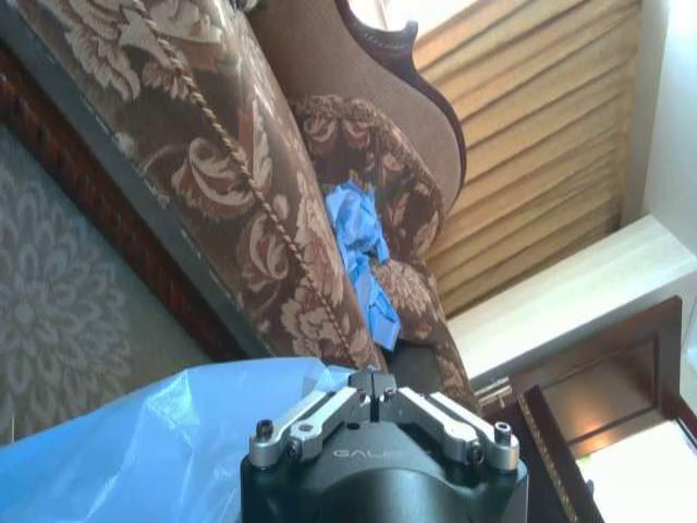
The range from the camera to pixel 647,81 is 7.7 ft.
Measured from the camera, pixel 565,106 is 8.2 ft away.
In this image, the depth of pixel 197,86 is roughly 1.9 ft.
